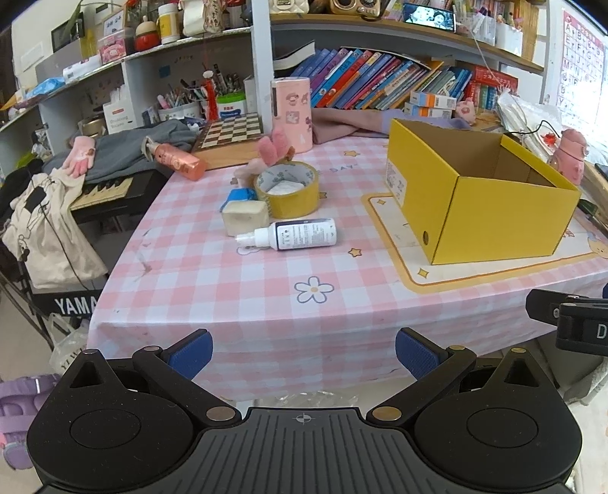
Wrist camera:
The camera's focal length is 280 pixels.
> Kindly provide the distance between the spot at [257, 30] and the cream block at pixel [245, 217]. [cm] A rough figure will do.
53
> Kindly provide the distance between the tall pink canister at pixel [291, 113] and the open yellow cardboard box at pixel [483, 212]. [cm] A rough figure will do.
42
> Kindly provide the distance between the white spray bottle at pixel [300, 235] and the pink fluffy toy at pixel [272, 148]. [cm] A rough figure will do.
12
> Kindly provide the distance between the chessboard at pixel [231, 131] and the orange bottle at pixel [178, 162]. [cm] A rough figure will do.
17
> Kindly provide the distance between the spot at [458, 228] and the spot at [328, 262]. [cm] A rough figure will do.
15
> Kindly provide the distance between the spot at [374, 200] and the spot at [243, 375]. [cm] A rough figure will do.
32
